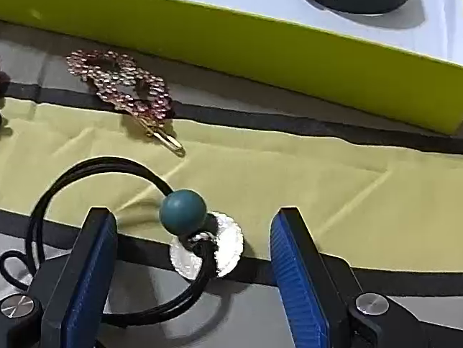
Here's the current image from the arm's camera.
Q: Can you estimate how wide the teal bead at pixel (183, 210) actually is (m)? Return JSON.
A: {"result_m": 0.013}
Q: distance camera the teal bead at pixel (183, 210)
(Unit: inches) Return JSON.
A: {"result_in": 4.6}
